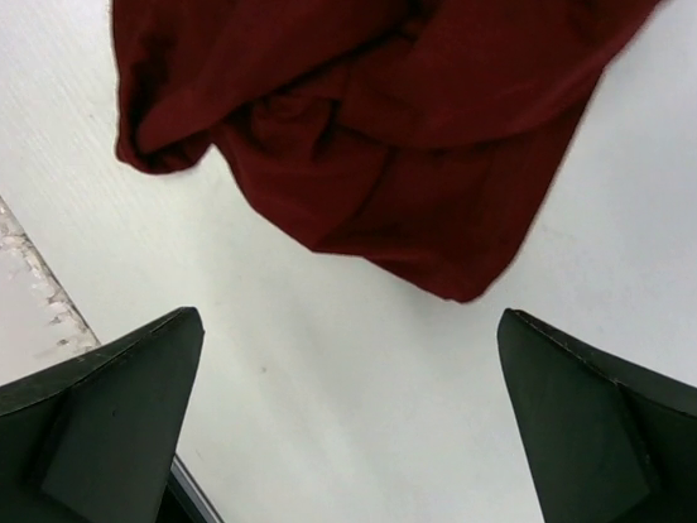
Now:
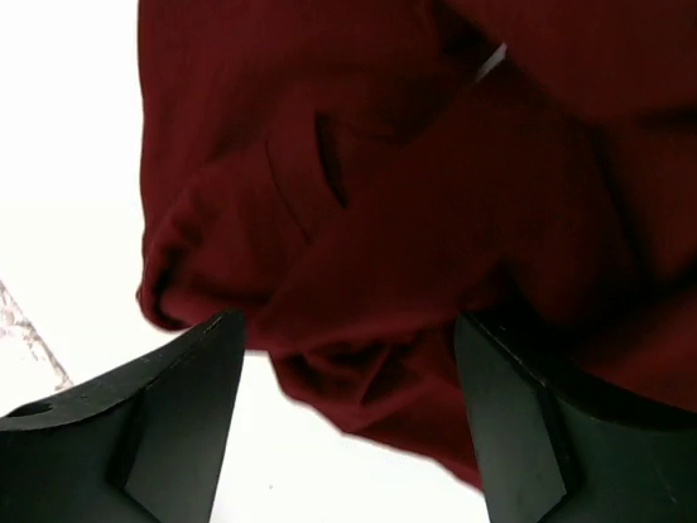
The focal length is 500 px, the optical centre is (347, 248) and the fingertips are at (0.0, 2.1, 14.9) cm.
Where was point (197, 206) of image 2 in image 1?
[158, 23]
